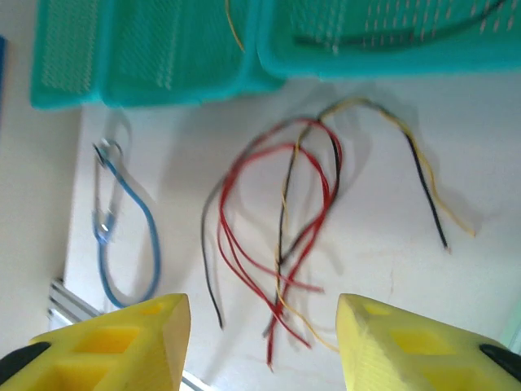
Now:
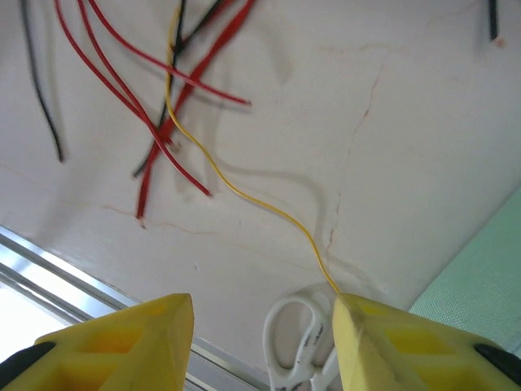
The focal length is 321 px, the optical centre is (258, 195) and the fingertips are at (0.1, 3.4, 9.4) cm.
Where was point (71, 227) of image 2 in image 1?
[226, 371]
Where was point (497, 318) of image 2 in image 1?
out of view
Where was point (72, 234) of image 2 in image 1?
[227, 375]
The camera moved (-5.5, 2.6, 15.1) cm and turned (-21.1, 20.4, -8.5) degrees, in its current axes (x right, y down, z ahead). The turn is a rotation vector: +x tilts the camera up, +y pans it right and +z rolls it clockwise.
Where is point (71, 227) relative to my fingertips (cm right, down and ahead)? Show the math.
Same point in image 1: (226, 371)
Lens distortion: small, but the parallax is too slight for a reliable depth
Estimated depth ≈ 25.9 cm
Right of the camera ≈ -15.3 cm
Down from the camera ≈ 2.6 cm
From the fingertips = (right, down, depth) - fingertips = (-15.3, 2.6, 25.9) - (0.1, 3.4, 9.4) = (-15.4, -0.8, 16.5) cm
Would closing now pinch that exact spot? no
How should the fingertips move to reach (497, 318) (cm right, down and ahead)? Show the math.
Same point in image 1: out of view, so can't triangulate
Estimated depth ≈ 11.7 cm
Right of the camera = (x - centre x) · depth / focal length = (497 - 258) · 11.7 / 321 = 8.7 cm
Down from the camera = (y - centre y) · depth / focal length = (318 - 195) · 11.7 / 321 = 4.5 cm
From the fingertips = (right, down, depth) - fingertips = (8.7, 4.5, 11.7) - (0.1, 3.4, 9.4) = (8.6, 1.1, 2.3) cm
Would closing now pinch that exact spot? no
